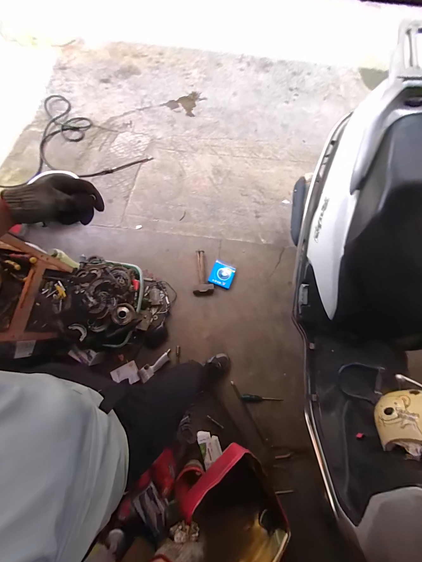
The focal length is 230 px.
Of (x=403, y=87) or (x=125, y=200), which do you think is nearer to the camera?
(x=403, y=87)

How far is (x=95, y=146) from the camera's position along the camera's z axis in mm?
1791

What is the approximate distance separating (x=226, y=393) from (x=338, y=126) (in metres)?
1.401

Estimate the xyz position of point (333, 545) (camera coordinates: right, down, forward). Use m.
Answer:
(0.537, 1.163, 1.012)

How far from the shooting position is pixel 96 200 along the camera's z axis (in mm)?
429

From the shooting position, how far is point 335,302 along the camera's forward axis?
930mm

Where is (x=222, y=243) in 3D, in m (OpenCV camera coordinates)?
(0.073, -0.247, 1.505)

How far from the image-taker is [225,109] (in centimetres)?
215.3

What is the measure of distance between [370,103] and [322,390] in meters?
1.141

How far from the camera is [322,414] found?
3.361 feet

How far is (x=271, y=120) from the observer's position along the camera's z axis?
2.158 meters

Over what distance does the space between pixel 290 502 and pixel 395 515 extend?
0.814 metres

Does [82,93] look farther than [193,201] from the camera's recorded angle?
Yes

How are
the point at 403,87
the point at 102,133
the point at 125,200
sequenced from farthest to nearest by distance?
the point at 102,133 → the point at 125,200 → the point at 403,87

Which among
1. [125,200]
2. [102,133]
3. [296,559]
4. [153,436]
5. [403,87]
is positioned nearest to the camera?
[153,436]

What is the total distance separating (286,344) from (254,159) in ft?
4.986

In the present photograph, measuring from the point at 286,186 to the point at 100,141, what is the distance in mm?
1626

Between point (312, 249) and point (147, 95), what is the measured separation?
2.117m

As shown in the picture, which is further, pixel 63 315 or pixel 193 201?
pixel 193 201

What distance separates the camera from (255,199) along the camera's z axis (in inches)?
66.12

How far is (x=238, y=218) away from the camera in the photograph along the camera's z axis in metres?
1.604

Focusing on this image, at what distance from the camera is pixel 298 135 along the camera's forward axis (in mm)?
2104

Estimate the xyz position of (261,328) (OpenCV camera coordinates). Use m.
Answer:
(0.298, 0.281, 1.361)
